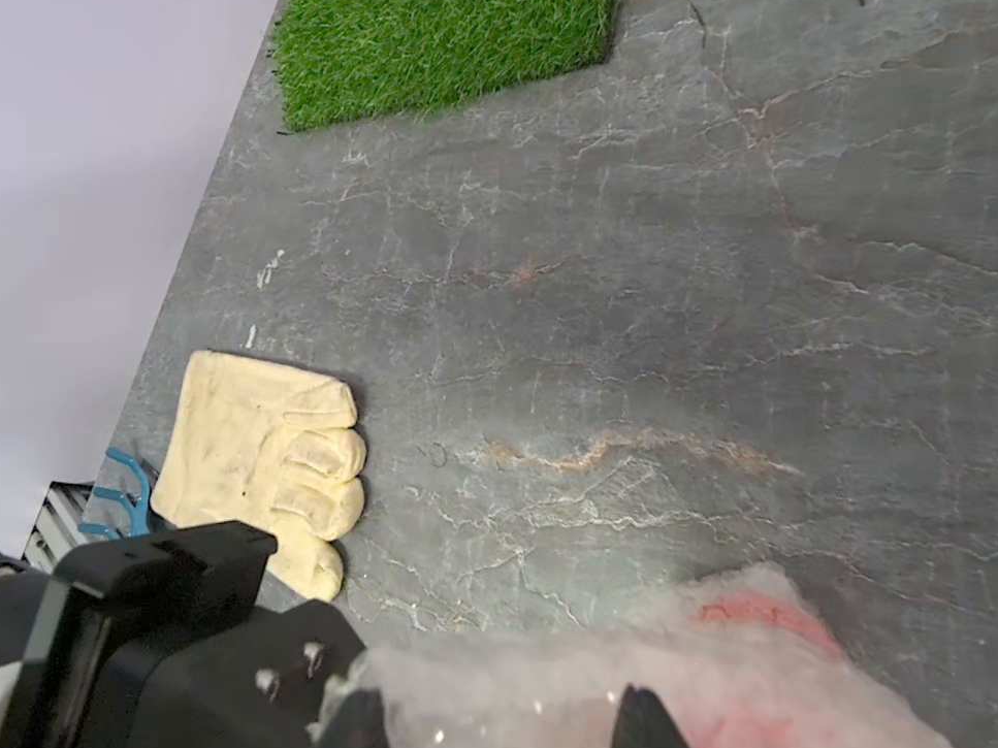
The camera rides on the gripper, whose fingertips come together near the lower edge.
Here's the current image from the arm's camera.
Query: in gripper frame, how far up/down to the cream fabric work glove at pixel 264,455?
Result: 20.2 centimetres down
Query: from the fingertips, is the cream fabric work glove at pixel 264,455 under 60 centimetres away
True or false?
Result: True
